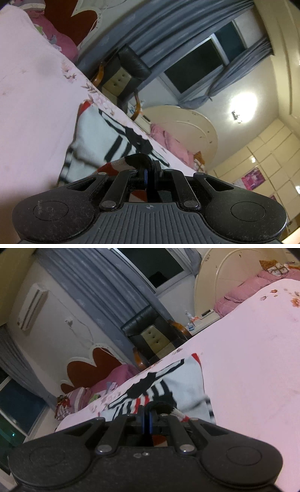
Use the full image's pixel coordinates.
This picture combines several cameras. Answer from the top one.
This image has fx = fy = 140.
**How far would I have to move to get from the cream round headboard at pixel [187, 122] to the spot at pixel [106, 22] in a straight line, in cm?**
173.5 cm

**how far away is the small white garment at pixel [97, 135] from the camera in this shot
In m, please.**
0.327 m

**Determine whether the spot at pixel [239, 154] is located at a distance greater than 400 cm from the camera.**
No

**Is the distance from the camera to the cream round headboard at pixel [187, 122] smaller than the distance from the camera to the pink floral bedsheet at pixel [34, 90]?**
No

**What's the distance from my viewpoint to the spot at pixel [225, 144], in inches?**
99.1 in

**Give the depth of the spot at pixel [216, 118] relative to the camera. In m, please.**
2.107 m

